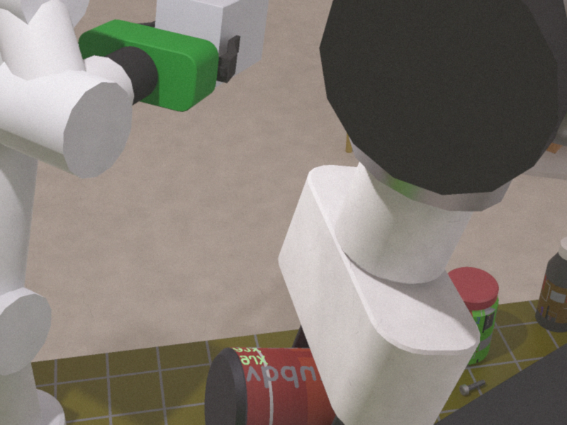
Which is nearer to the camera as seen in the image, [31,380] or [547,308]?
[31,380]

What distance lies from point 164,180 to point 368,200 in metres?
2.033

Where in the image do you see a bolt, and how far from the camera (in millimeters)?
(466, 389), 996 millimeters

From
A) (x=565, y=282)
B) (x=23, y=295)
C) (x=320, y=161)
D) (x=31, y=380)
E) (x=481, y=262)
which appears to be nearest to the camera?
(x=23, y=295)

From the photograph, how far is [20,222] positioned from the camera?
782 mm

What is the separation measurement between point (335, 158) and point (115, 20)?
169.2cm

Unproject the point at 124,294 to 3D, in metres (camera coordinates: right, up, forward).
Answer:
(-0.357, -0.184, 2.074)

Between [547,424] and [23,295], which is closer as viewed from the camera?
[23,295]

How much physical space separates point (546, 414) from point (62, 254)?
4.790 ft

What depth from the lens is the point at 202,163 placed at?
8.222 ft

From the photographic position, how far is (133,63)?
2.614 feet

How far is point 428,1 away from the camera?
1.147ft

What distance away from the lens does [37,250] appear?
2.195 metres

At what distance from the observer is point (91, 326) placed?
1988mm

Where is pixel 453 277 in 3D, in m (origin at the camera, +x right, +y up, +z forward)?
(0.186, -0.071, 1.010)

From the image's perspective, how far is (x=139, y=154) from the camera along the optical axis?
2538 millimetres

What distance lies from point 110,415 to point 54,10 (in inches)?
17.84

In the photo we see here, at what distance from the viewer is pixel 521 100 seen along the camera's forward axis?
1.147 feet
